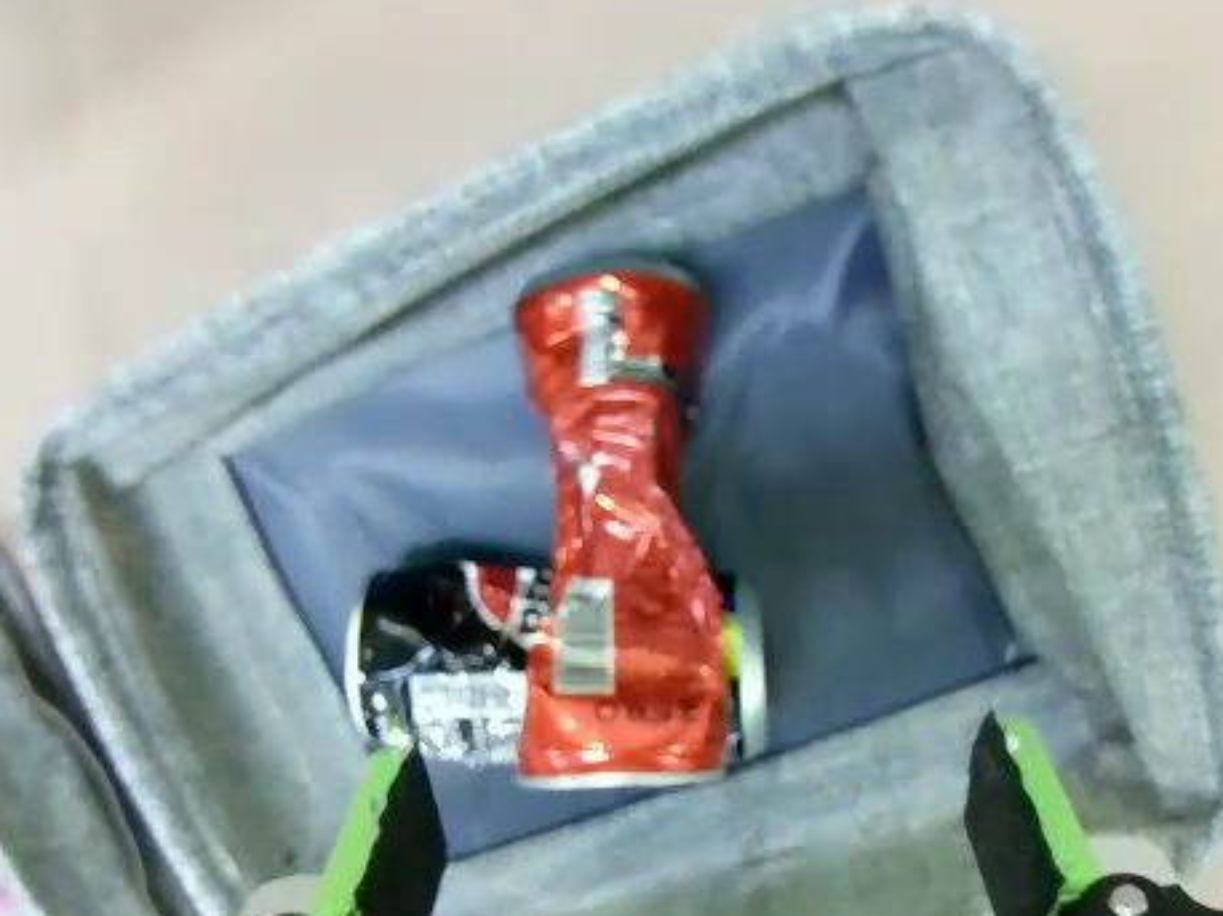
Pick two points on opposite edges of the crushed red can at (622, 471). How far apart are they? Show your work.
Physical size: about 12.2 cm
Opposite edges: (621, 260), (625, 783)
Size in pixels = sqrt((625 - 621)^2 + (783 - 260)^2) = 523 px
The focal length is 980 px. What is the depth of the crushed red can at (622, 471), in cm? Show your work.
Distance from the camera = focal length * physical size / size in pixels = 980 * 12.2 / 523 = 22.9 cm
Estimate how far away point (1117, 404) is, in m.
0.203
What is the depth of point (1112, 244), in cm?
18.6
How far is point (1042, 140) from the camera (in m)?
0.189
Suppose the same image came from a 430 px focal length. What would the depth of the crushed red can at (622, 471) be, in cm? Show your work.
Distance from the camera = focal length * physical size / size in pixels = 430 * 12.2 / 523 = 10.0 cm
